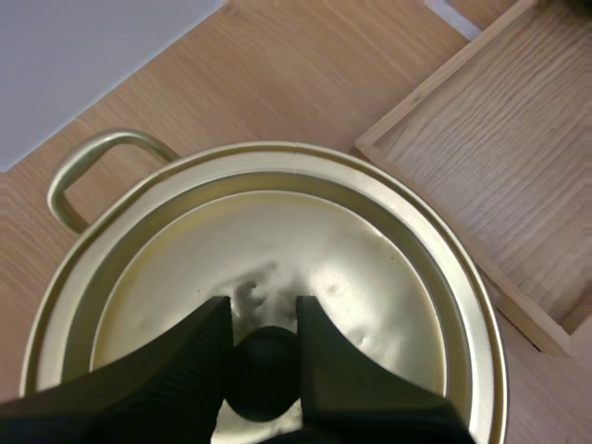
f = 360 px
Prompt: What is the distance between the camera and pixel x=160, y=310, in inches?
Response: Approx. 5.6 inches.

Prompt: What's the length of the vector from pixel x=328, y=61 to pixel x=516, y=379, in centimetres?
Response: Approx. 23.0 centimetres.

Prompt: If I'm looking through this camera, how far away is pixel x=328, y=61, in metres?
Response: Approx. 0.247 metres.

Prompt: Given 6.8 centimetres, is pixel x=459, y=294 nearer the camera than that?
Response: No.

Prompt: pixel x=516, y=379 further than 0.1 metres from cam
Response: Yes.

